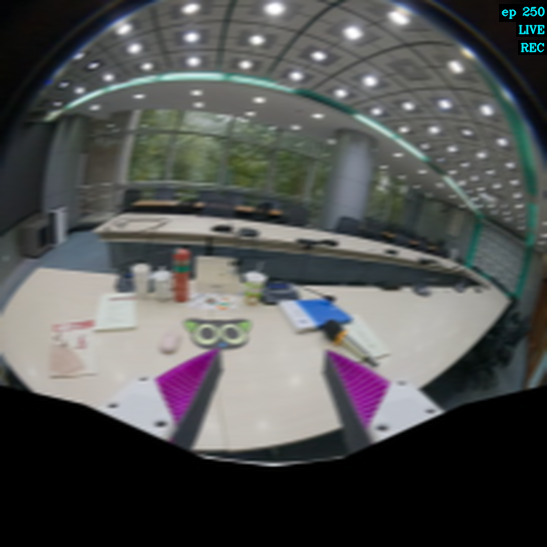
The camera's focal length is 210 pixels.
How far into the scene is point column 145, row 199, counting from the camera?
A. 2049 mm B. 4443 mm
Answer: B
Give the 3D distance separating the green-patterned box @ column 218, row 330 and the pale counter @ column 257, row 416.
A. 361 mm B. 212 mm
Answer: A
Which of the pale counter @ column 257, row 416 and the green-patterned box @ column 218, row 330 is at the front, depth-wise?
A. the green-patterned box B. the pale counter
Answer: B
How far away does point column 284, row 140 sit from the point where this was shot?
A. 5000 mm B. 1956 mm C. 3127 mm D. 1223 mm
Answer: A
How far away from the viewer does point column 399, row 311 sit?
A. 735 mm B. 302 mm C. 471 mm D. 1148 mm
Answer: D
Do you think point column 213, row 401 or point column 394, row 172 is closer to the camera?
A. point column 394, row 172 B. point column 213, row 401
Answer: B
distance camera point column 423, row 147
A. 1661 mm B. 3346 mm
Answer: B
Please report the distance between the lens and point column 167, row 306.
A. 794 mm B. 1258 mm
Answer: A
